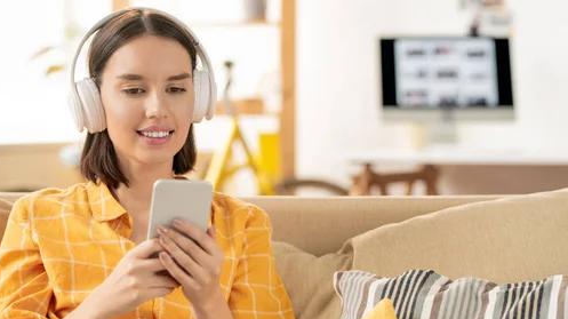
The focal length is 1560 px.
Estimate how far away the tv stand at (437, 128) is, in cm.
549.0
